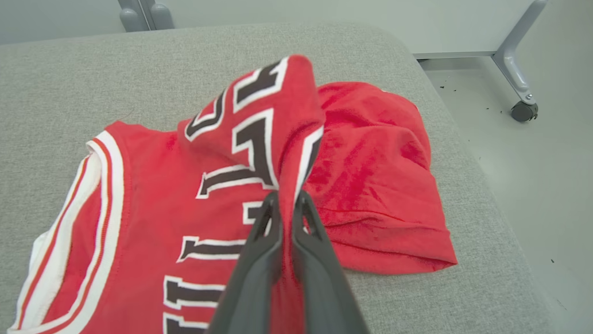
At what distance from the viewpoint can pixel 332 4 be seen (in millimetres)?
656

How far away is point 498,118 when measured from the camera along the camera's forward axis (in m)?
0.883

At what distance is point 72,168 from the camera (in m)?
0.225

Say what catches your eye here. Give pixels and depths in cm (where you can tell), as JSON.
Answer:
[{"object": "lettered cloth", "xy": [150, 211]}, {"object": "caster wheel", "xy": [523, 110], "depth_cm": 86.3}]

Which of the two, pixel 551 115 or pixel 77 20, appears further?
pixel 551 115

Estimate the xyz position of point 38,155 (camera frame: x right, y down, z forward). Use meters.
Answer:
(-0.226, -0.010, 0.227)

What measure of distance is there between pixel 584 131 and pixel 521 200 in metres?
0.391

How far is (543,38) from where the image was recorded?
45.48 inches

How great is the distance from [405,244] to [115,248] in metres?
0.200

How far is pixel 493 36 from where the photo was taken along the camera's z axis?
2.755ft

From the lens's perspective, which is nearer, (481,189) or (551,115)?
(481,189)

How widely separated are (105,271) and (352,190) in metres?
0.174

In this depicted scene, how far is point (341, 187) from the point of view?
0.203 metres

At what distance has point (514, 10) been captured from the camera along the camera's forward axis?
2.515 feet

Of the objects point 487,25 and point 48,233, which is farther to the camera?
point 487,25

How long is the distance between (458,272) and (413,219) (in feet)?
0.237

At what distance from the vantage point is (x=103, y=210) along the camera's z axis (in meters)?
0.188

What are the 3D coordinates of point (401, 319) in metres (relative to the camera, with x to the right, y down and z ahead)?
(0.076, 0.111, 0.206)
